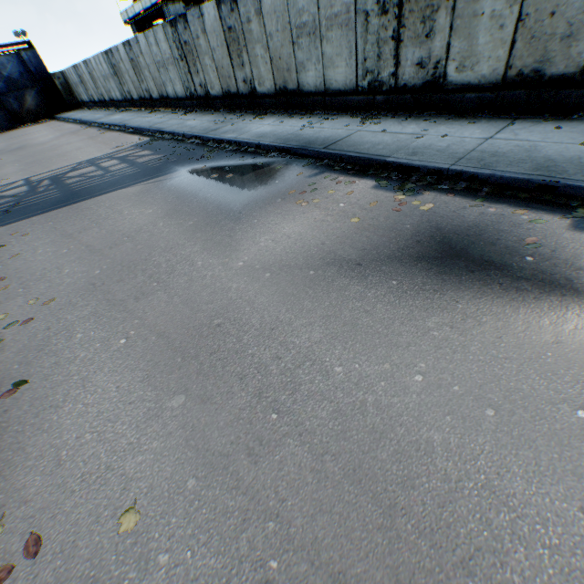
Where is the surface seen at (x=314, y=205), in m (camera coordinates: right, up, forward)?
(0.38, 1.48, 5.01)

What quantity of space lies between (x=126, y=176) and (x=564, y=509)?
34.4 ft

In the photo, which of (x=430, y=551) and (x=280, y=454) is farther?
(x=280, y=454)

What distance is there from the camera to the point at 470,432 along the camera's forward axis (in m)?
2.00

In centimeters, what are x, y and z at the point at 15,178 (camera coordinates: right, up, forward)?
(-1052, 433, 1113)

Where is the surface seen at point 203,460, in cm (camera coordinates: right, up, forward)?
(-66, -125, 218)

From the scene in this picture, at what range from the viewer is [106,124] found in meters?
18.2

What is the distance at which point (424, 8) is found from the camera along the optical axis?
622 cm

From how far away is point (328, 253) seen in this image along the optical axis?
3891 millimetres

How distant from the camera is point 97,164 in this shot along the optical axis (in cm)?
1046

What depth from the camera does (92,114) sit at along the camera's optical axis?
2439cm

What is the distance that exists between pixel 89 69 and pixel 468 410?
34.1 m

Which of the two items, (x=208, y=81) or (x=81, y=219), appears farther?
(x=208, y=81)

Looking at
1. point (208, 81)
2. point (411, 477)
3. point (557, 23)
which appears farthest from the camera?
point (208, 81)

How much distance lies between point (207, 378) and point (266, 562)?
143 cm

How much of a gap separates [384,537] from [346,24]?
33.6 feet

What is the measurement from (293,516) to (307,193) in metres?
4.84

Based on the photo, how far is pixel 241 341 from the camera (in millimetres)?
2986

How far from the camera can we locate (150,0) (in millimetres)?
27062

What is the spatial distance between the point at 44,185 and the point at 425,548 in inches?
502

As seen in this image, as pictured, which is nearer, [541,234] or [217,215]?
[541,234]

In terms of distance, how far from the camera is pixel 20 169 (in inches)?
488

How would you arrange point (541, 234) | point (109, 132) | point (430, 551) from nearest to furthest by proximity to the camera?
point (430, 551) < point (541, 234) < point (109, 132)
